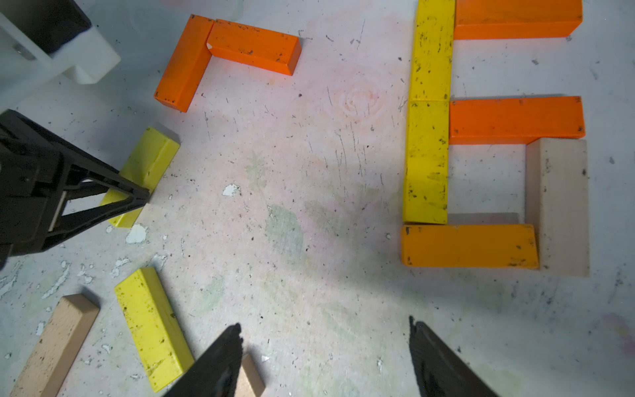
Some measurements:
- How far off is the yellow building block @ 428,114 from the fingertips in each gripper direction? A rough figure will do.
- right: 8 cm, up: 7 cm, forward: 12 cm
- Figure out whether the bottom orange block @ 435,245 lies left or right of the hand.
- right
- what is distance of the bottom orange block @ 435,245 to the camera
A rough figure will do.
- 16 cm
